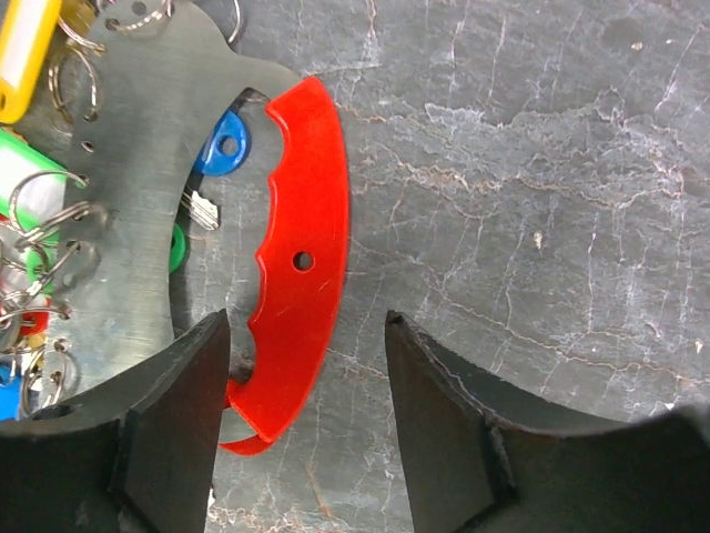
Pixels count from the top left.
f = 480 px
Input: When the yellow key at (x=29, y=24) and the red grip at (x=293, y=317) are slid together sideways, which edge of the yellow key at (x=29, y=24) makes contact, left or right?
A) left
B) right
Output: B)
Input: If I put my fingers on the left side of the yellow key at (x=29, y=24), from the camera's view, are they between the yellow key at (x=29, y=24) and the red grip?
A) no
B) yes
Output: A)
